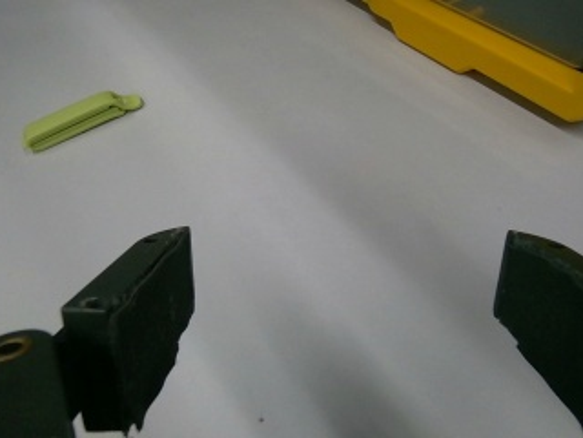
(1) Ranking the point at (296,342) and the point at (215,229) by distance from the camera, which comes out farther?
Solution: The point at (215,229) is deeper.
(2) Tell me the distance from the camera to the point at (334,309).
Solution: Around 0.160 m.
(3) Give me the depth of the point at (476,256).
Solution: Close to 0.166 m.
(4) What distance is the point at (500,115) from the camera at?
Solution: That's 0.209 m.
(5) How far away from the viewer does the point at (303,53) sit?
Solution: 0.257 m, roughly.
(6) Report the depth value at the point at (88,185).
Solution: Roughly 0.214 m from the viewpoint.
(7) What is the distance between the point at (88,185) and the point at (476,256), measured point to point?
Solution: Close to 0.196 m.
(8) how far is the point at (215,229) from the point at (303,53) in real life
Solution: Straight line: 0.139 m.
